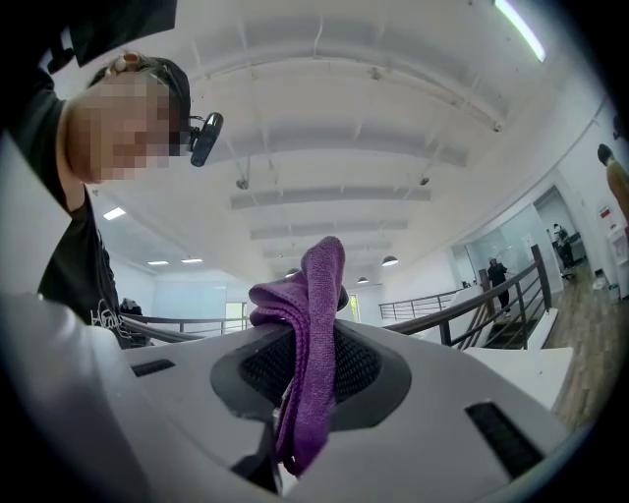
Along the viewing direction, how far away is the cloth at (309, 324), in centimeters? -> That's 9.8 centimeters.
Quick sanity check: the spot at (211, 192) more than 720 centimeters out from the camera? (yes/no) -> no
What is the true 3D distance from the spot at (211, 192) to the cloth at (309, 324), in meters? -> It comes to 3.904 meters.
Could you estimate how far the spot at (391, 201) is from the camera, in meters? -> Approximately 4.047 meters.
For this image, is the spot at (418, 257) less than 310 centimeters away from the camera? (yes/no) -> no
